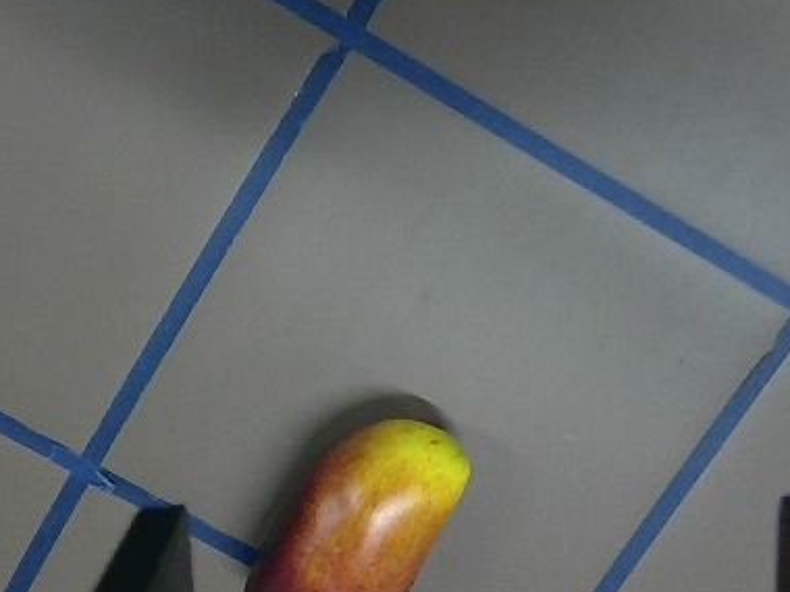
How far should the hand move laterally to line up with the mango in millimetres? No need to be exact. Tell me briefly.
For the mango: 23 mm to the left.
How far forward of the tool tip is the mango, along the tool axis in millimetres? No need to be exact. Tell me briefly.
Something like 227 mm.
